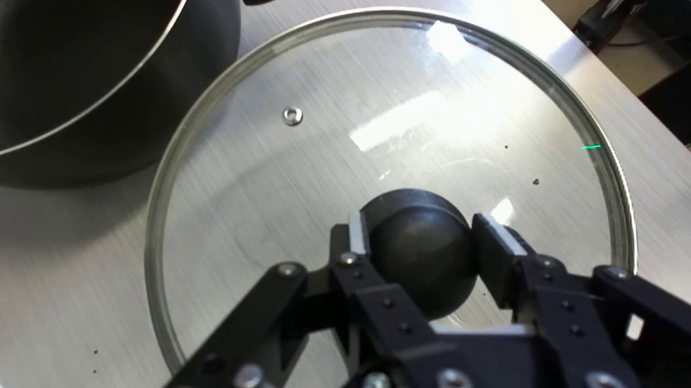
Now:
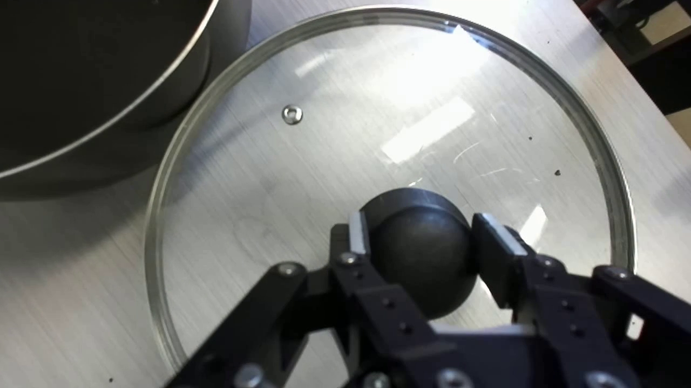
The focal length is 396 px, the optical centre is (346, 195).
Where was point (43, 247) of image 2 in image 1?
[51, 241]
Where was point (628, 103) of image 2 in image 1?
[618, 111]
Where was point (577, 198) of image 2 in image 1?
[559, 209]
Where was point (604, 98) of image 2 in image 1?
[590, 107]
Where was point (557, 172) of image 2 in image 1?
[536, 182]
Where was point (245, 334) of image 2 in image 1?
on the gripper
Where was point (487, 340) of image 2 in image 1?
on the gripper
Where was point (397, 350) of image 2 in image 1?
on the gripper
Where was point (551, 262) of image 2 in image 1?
on the gripper
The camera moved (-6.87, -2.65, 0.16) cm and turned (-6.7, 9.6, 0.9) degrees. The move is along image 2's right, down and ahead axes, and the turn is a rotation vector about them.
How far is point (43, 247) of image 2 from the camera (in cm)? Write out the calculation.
In image 1: (51, 241)
Lens distortion: small
Corrected for the turn = (51, 241) rotated by (6.7, -9.6, -0.9) degrees = (-64, 204)
Shift in x = -64 - 43 = -107 px
Pixels from centre = -64 - 346 = -410 px
Depth = (focal length * move right - pixels from centre * move ahead) / shift = (396 * (-6.87) - (-410) * 0.16) / (-107) = (-2720.52 - (-65.6)) / (-107) = -2654.92 / (-107) = 24.8 cm
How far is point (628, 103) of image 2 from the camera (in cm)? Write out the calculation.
In image 1: (618, 111)
Lens distortion: small
Corrected for the turn = (618, 111) rotated by (6.7, -9.6, -0.9) degrees = (535, 68)
Shift in x = 535 - 628 = -93 px
Pixels from centre = 535 - 346 = 189 px
Depth = (focal length * move right - pixels from centre * move ahead) / shift = (396 * (-6.87) - 189 * 0.16) / (-93) = (-2720.52 - 30.24) / (-93) = -2750.76 / (-93) = 29.6 cm
